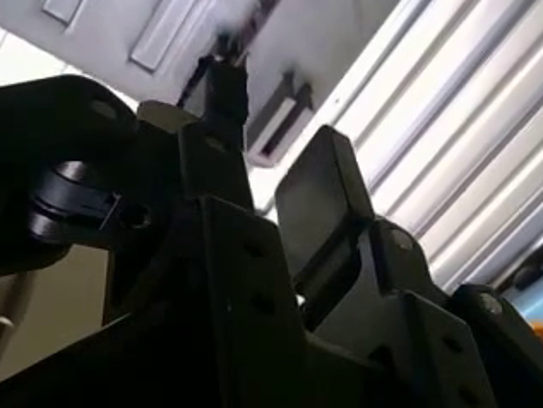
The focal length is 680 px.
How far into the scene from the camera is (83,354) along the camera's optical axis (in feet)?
0.25

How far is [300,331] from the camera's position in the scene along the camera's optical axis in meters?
0.08

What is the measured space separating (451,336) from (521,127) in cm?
27.2

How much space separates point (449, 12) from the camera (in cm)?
30.6

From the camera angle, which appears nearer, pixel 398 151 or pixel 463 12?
pixel 463 12

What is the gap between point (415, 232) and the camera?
1.228ft

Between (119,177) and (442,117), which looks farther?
(442,117)

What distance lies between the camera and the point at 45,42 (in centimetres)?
29.7

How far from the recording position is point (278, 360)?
75mm

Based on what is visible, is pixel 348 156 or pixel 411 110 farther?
pixel 411 110

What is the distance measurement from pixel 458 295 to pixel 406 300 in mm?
20

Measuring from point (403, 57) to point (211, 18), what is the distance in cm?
9.2

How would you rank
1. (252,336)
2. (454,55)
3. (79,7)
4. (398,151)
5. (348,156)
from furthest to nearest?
(398,151) > (454,55) > (79,7) > (348,156) > (252,336)

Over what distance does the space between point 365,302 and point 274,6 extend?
0.691 feet

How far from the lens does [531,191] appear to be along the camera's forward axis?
1.184 feet

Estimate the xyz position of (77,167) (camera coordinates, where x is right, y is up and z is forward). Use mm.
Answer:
(-28, 5, 97)

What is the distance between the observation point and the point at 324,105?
1.082 feet

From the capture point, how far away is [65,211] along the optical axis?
10.0 centimetres

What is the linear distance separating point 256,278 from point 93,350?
0.84 inches

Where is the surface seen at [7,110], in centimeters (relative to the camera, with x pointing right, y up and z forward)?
(-3.7, 1.3, 9.3)

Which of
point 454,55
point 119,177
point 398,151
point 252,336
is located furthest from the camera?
point 398,151

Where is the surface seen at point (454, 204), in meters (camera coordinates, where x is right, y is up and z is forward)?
(0.097, 0.000, 0.365)

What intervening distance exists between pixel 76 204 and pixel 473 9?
0.26 meters
